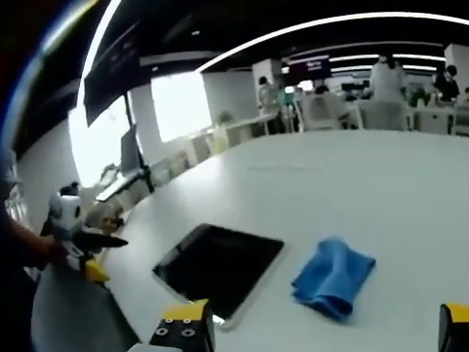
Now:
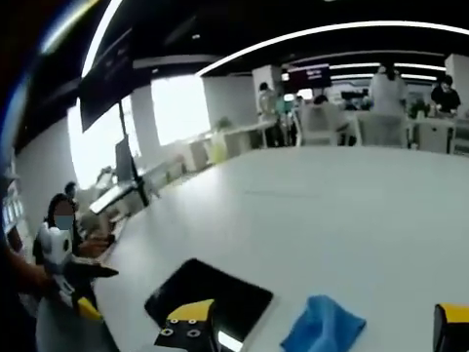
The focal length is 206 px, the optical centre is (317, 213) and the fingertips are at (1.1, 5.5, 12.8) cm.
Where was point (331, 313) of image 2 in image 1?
[342, 250]
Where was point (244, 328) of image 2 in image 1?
[255, 274]
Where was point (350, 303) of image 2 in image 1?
[358, 247]
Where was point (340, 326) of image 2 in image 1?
[351, 263]
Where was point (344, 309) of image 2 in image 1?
[353, 250]
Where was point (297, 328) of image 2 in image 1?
[308, 268]
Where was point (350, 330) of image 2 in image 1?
[361, 267]
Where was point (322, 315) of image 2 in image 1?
[332, 253]
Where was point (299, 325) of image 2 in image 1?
[309, 266]
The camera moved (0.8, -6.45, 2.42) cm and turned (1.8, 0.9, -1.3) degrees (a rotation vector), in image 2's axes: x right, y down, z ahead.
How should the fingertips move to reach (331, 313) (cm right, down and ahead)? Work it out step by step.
In image 1: (342, 250)
Lens distortion: too large to triangulate
Estimated depth: about 22.7 cm
Right of the camera: about 1.7 cm
Down from the camera: about 12.1 cm
Offset = (right, down, depth) - fingertips = (1.7, 12.1, 22.7) - (1.1, 5.5, 12.8) = (0.6, 6.6, 9.9) cm
Is that point where the fingertips would close? no
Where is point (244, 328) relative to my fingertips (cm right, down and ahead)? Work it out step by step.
In image 1: (255, 274)
Lens distortion: too large to triangulate
Estimated depth: about 23.0 cm
Right of the camera: about -9.7 cm
Down from the camera: about 15.2 cm
Offset = (right, down, depth) - fingertips = (-9.7, 15.2, 23.0) - (1.1, 5.5, 12.8) = (-10.8, 9.7, 10.2) cm
Is that point where the fingertips would close? no
